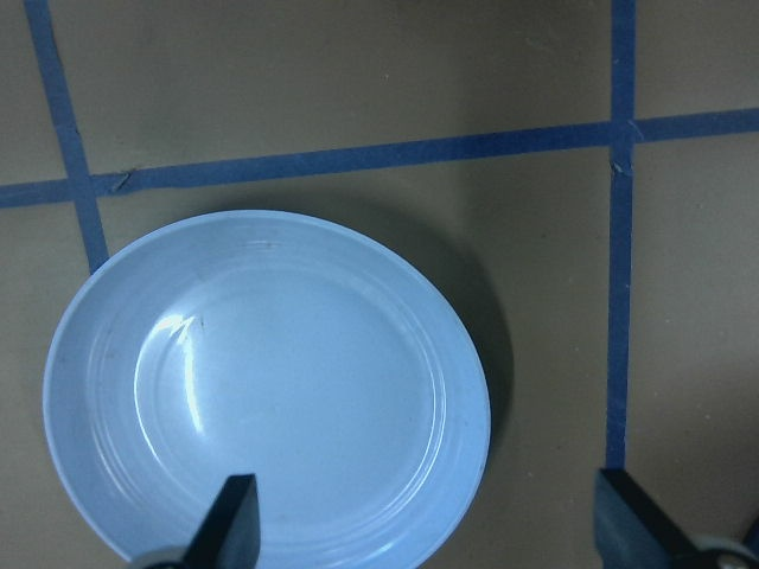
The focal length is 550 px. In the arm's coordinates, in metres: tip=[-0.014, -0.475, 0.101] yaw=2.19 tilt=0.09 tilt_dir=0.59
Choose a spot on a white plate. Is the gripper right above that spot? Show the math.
White plate: pixel (269, 344)
Where the gripper would land: (407, 362)
Gap right in the picture: about -0.065 m
Gap up in the picture: about 0.011 m
Picture right, in the arm's axes = (cos(yaw), sin(yaw)) = (cos(2.19), sin(2.19)) = (-0.580, 0.814)
Picture up, in the arm's axes = (-sin(yaw), cos(yaw)) = (-0.814, -0.580)
Move = gap right * picture right + gap up * picture up = -0.065 * (-0.580, 0.814) + 0.011 * (-0.814, -0.580) = (0.029, -0.059) m
Goal = tip + move = (-0.014, -0.475) + (0.029, -0.059) = (0.015, -0.534) m
Length of the move = sqrt(0.029^2 + (-0.059)^2) = 0.066 m
Lined up (within 0.02 m)? 0.066 >= 0.02, so no
